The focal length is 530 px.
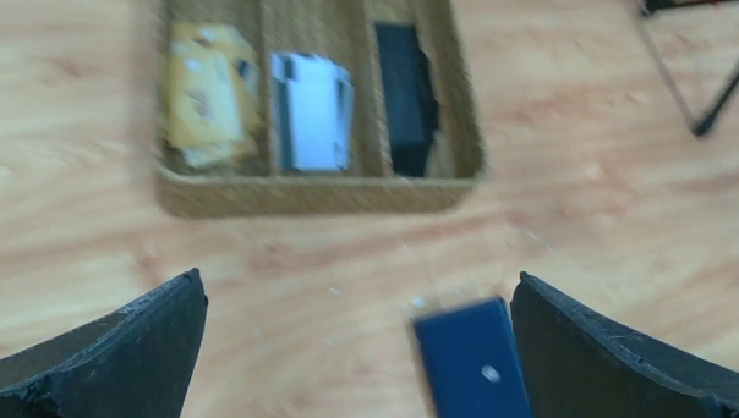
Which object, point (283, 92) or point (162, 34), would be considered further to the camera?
point (283, 92)

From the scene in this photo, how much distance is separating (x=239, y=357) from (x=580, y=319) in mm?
315

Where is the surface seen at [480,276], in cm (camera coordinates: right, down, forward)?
(9.5, 5.9, 45.6)

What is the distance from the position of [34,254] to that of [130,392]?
1.081 ft

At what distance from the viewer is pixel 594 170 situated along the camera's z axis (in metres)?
0.535

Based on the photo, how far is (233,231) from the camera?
0.412m

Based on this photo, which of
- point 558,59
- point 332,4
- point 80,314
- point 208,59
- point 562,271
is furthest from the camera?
point 558,59

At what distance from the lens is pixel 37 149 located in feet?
1.289

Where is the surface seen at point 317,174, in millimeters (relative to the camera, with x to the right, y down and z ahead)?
(-44, -29, 446)

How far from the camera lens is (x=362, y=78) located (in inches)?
17.85

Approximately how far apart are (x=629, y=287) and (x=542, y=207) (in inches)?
4.38

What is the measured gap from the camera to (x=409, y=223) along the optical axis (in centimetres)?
45.7

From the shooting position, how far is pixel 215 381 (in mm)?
369

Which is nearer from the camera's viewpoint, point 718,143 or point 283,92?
point 283,92

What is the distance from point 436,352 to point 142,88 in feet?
1.040

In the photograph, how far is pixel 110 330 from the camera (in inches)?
3.79

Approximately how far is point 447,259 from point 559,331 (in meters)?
0.341

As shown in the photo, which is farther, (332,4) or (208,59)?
(332,4)

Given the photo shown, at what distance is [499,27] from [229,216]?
356 millimetres

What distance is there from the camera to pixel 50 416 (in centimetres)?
7.2

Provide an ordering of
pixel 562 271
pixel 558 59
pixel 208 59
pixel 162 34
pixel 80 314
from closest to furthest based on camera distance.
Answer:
pixel 80 314 < pixel 162 34 < pixel 208 59 < pixel 562 271 < pixel 558 59

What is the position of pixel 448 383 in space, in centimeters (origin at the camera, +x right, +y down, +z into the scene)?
(5.9, 13.0, 39.1)

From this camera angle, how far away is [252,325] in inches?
15.35
